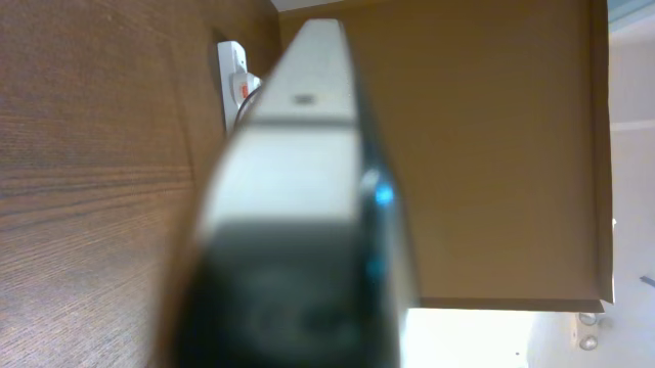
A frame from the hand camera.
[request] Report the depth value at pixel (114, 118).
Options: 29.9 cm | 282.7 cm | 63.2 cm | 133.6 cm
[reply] 29.9 cm
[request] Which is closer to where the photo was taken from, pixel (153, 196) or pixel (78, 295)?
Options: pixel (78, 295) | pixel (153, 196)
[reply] pixel (78, 295)
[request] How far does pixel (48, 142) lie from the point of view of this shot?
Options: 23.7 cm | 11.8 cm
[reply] 23.7 cm
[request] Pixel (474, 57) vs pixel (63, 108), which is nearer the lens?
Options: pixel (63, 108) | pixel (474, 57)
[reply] pixel (63, 108)
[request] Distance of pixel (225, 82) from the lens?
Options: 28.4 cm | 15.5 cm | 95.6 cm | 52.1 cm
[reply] 52.1 cm
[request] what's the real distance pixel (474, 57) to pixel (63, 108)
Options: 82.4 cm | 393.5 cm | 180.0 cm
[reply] 82.4 cm
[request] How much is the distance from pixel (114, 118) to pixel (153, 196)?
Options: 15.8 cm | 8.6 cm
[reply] 8.6 cm
